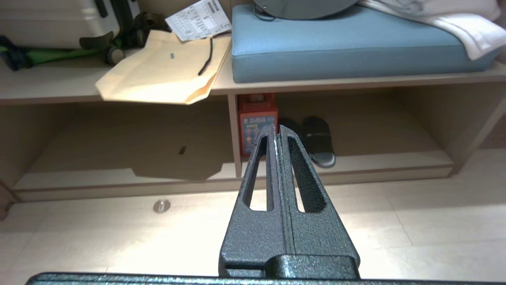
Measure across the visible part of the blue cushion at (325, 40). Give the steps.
Physical size ≈ 58.4 cm
Endpoints: (232, 43), (454, 36)
Apparent size = √((454 - 232)² + (43 - 36)²) = 222 px
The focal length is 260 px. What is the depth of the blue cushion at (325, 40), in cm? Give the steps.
Distance = focal length × physical size / apparent size = 260 × 58.4 / 222 = 68.4 cm
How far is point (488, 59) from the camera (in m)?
0.69
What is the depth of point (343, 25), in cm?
73.0
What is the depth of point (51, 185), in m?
0.90
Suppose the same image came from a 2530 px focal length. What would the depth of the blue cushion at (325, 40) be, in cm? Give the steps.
Distance = focal length × physical size / apparent size = 2530 × 58.4 / 222 = 665.5 cm
